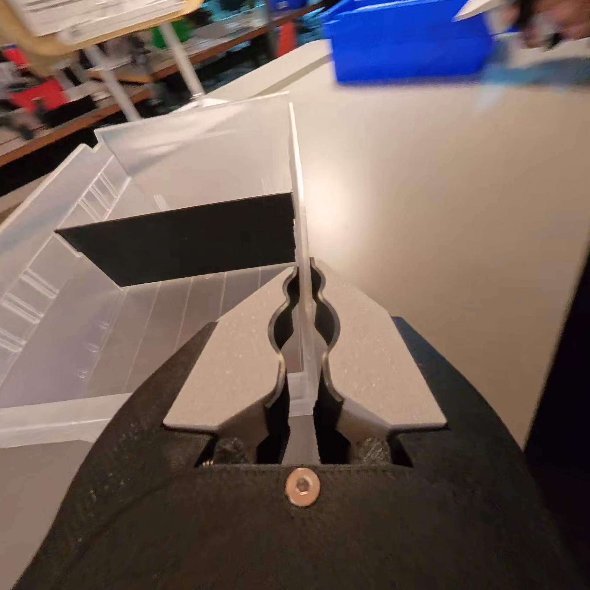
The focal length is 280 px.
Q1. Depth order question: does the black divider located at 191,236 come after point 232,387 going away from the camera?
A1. yes

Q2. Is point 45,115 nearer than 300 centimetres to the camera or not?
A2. yes

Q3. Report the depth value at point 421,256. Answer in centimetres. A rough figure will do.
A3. 26

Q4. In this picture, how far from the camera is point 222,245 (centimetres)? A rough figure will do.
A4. 25

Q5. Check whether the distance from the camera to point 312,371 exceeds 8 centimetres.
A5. yes

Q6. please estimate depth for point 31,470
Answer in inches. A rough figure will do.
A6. 8

